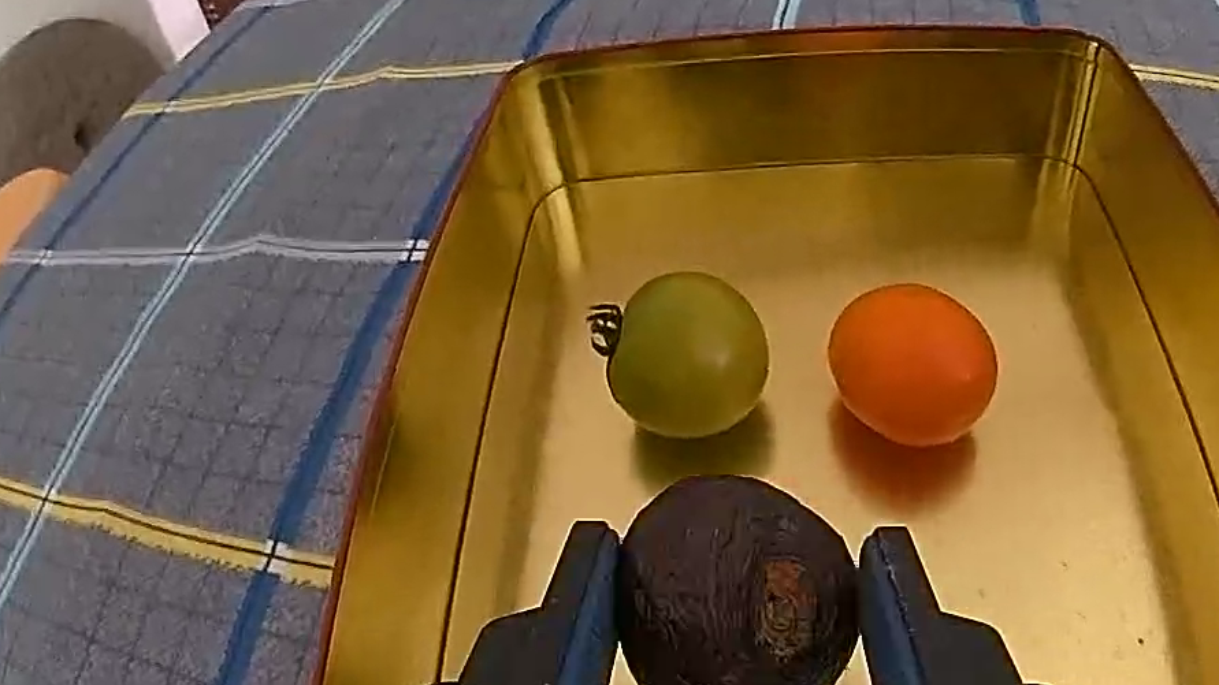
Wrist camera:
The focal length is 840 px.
(1) Would the green tomato seen at 688,353 need a longer hook than the dark brown fruit seen at 742,622 to pull it in to the camera?
(1) no
(2) yes
Solution: (2) yes
(2) If this photo were rotated 180 degrees, would the orange fruit seen at 913,361 end up left of centre?
(1) yes
(2) no
Solution: (1) yes
(3) Cutting a strip off one side of this photo to lose the green tomato seen at 688,353 but keep the orange fruit seen at 913,361, which side should I cut, right or left?
(1) right
(2) left
Solution: (2) left
